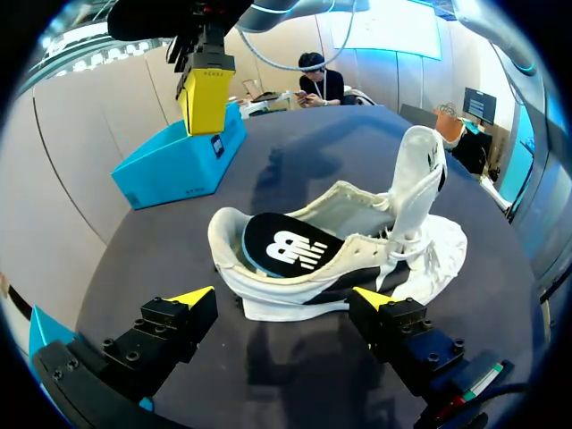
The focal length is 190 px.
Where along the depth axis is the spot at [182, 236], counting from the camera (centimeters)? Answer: 31.3
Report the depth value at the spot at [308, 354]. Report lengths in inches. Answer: 6.1
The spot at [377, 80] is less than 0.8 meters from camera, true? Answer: No
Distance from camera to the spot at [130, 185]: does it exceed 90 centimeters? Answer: No
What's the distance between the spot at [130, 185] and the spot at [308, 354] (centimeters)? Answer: 53.0
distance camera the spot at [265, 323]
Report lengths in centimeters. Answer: 18.7
